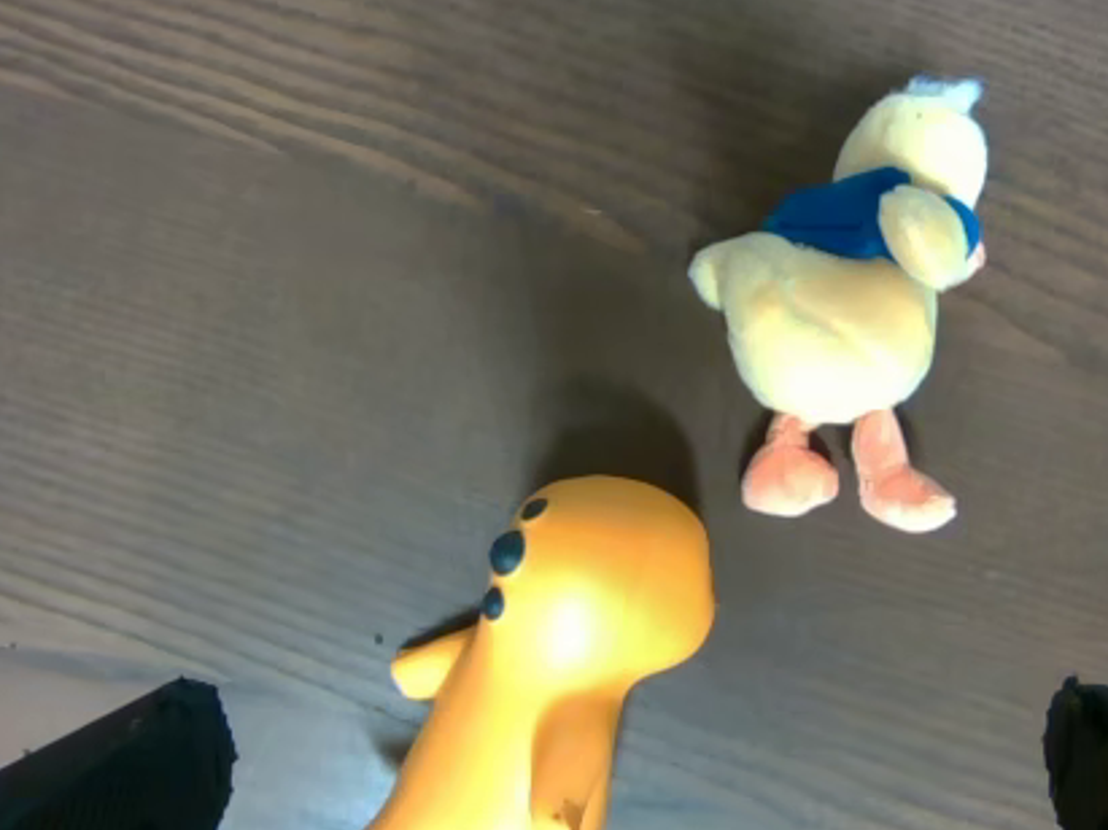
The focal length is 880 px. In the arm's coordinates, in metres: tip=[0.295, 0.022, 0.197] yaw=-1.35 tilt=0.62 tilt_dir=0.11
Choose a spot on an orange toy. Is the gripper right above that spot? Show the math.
Orange toy: pixel (597, 607)
Where the gripper would land: (585, 629)
Error right in the image ≈ 0.002 m
Error up in the image ≈ 0.006 m
Image right, in the arm's axes = (cos(yaw), sin(yaw)) = (cos(-1.35), sin(-1.35)) = (0.219, -0.976)
Image up, in the arm's axes = (-sin(yaw), cos(yaw)) = (0.976, 0.219)
Move = error right · image right + error up · image up = 0.002 · (0.219, -0.976) + 0.006 · (0.976, 0.219) = (0.006, -0.001) m
Goal = tip + move = (0.295, 0.022) + (0.006, -0.001) = (0.301, 0.021) m
Length of the move = √(0.006² + (-0.001)²) = 0.006 m
Lined up (within 0.02 m)? 0.006 < 0.02, so yes
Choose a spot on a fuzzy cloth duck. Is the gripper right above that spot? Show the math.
Fuzzy cloth duck: pixel (823, 286)
Where the gripper would land: (585, 629)
Error right in the image ≈ 0.067 m
Error up in the image ≈ 0.097 m
Image right, in the arm's axes = (cos(yaw), sin(yaw)) = (cos(-1.35), sin(-1.35)) = (0.219, -0.976)
Image up, in the arm's axes = (-sin(yaw), cos(yaw)) = (0.976, 0.219)
Move = error right · image right + error up · image up = 0.067 · (0.219, -0.976) + 0.097 · (0.976, 0.219) = (0.109, -0.044) m
Goal = tip + move = (0.295, 0.022) + (0.109, -0.044) = (0.404, -0.022) m
Length of the move = √(0.109² + (-0.044)²) = 0.118 m
Lined up (within 0.02 m)? 0.118 ≥ 0.02, so no
